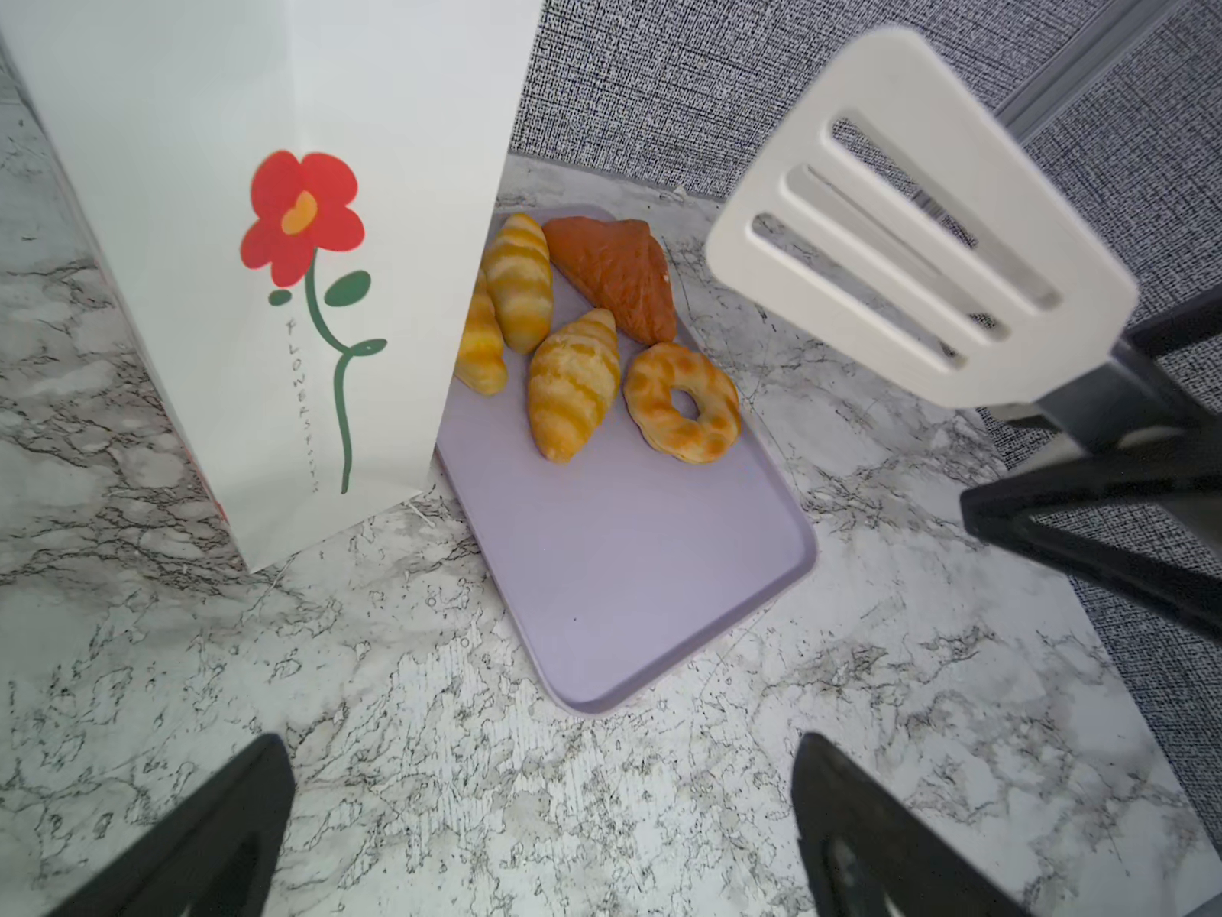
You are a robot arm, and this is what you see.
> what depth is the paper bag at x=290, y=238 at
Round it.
Approximately 14 centimetres
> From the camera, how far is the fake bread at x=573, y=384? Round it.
Approximately 37 centimetres
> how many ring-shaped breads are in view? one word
One
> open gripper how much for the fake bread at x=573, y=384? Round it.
Approximately 7 centimetres
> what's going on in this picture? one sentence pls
A gripper holds a slotted spatula over a marble-patterned surface, near some bread-like items and a white bag printed with a flower.
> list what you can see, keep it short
spatula, flower-print bag, bread pieces, tray, marbled surface, gripper
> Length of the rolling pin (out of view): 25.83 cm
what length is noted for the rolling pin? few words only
25.83 cm
